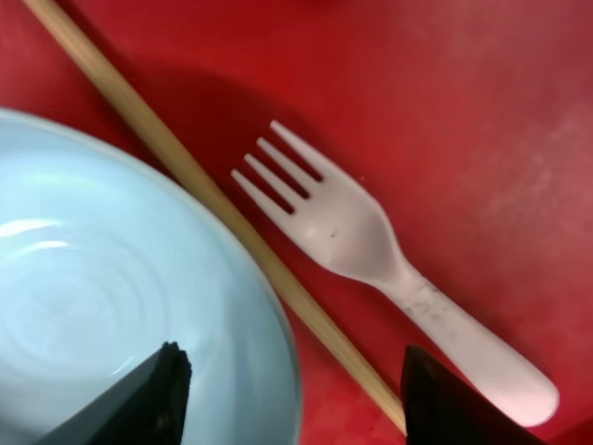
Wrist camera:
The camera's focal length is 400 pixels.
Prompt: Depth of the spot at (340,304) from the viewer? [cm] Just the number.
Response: 13.2

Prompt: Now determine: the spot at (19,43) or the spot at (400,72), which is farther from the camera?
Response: spot at (400,72)

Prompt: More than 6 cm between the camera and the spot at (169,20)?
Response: Yes.

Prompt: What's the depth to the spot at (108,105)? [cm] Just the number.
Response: 10.3

